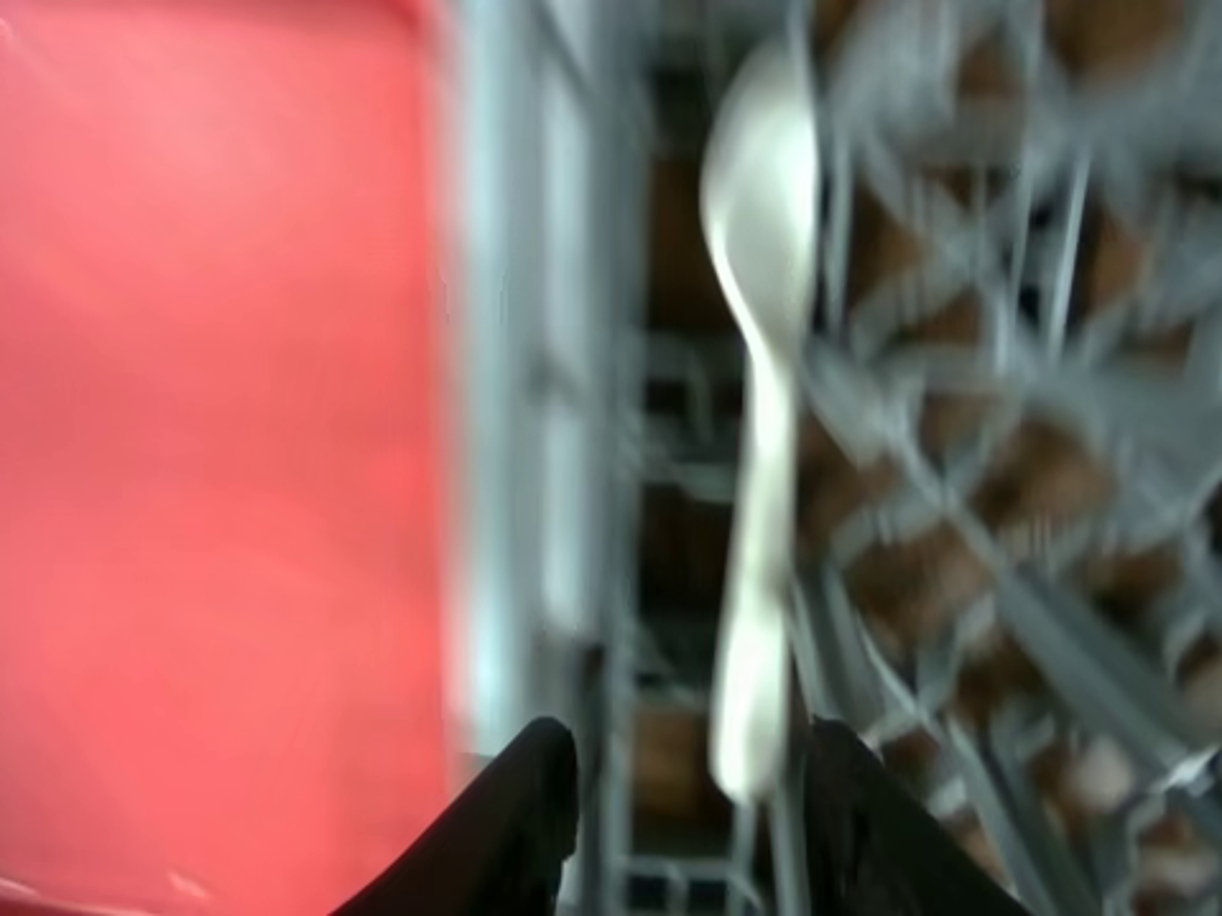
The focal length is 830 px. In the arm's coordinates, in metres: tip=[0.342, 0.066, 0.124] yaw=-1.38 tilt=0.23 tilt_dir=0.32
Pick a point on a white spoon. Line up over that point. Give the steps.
White spoon: at (764, 381)
Where the gripper would land: (702, 497)
Error right in the picture: about 0.013 m
Error up in the picture: about 0.033 m
Picture right, in the arm's axes = (cos(yaw), sin(yaw)) = (cos(-1.38), sin(-1.38)) = (0.190, -0.982)
Picture up, in the arm's axes = (-sin(yaw), cos(yaw)) = (0.982, 0.190)
Move = error right * picture right + error up * picture up = 0.013 * (0.190, -0.982) + 0.033 * (0.982, 0.190) = (0.035, -0.006) m
Goal = tip + move = (0.342, 0.066) + (0.035, -0.006) = (0.377, 0.060) m
Distance to move = sqrt(0.035^2 + (-0.006)^2) = 0.036 m
Lined up before moving (within 0.02 m)? 0.036 >= 0.02, so no
